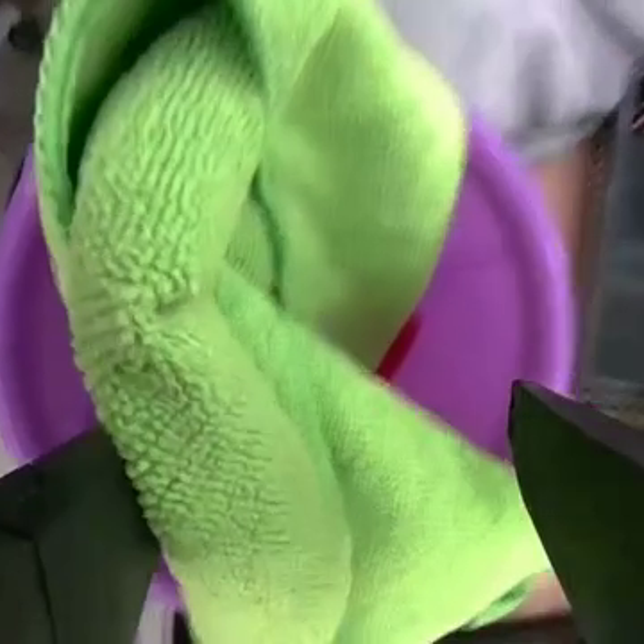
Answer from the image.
Operator: A vertical line starts at the photo's centre and slides sideways. To cross the green cloth at (194, 249) before reaching a side edge, which way should it slide, right or left? Format: JSON
Robot: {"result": "left"}
Operator: Suppose the image is cut down the middle and the two halves trade places. Would the part of the green cloth at (194, 249) then sit in the right-hand half? Format: JSON
Robot: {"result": "yes"}
